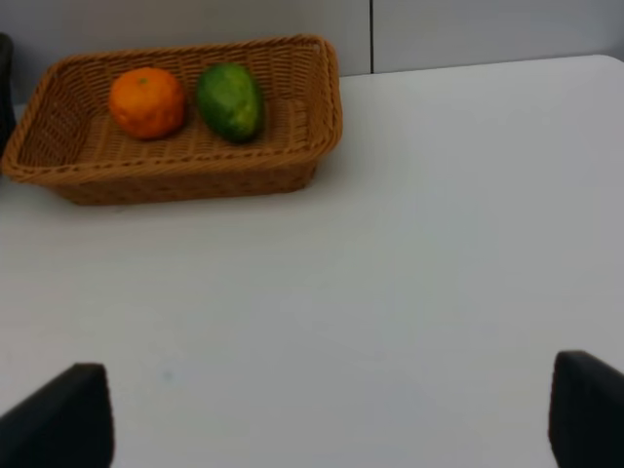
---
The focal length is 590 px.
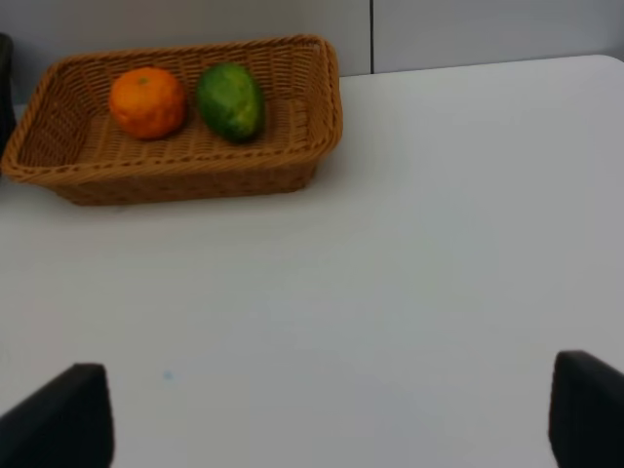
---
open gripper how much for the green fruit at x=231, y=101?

6.4 centimeters.

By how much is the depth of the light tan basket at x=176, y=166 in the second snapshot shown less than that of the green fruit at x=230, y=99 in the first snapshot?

8.4 centimeters.

